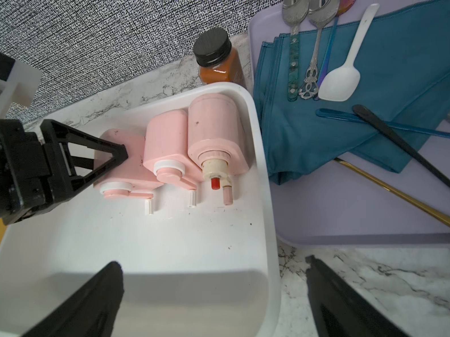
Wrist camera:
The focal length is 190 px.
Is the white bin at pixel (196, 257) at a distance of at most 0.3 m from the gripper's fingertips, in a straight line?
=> Yes
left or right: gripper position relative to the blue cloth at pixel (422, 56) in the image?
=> left
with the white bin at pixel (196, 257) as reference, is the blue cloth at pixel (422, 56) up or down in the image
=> up
